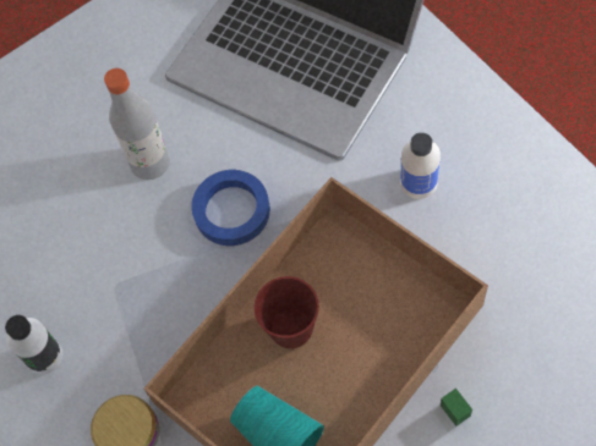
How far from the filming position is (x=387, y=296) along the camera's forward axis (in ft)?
4.847

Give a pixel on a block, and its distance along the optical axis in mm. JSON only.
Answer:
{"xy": [455, 407], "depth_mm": 1376}

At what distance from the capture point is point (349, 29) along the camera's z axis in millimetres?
1655

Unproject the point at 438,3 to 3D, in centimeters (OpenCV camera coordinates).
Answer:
(36.8, -57.5, 281.0)

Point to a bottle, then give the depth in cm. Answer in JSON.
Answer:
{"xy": [136, 127], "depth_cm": 145.3}

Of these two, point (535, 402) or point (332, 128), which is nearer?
point (535, 402)

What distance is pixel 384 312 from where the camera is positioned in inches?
57.80

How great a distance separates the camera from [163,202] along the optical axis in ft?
5.136

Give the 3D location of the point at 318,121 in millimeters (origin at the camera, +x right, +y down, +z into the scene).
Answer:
(31, -150, 1590)

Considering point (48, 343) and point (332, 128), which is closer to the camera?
point (48, 343)

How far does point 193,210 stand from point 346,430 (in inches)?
14.82

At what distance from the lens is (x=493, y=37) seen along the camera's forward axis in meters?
2.753

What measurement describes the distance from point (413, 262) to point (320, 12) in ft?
1.427

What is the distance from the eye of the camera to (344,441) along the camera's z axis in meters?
1.398

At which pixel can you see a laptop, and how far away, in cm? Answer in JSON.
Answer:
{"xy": [311, 20], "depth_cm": 166.6}

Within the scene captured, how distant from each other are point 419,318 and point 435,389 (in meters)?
0.099

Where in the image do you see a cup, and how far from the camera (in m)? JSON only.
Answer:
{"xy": [275, 429], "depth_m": 1.333}

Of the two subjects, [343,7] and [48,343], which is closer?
[48,343]

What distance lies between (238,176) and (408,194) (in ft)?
0.802

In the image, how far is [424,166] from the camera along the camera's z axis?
1.459 meters

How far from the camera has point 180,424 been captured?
1.404 metres
